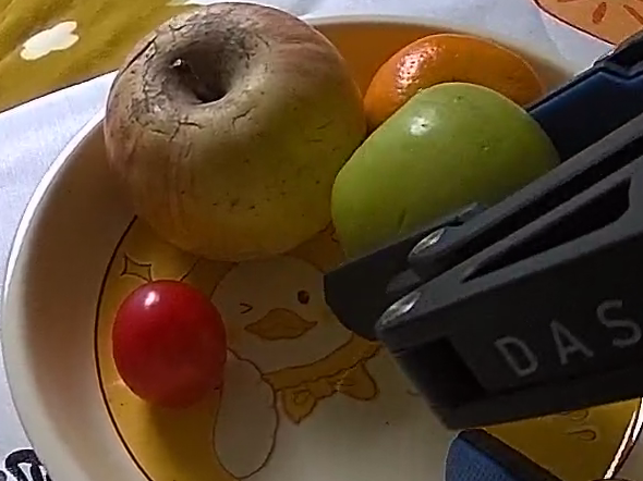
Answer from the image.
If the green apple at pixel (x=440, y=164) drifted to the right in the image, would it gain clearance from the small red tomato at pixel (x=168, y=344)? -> yes
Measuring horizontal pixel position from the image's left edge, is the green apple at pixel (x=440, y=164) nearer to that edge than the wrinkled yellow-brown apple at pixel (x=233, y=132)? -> no
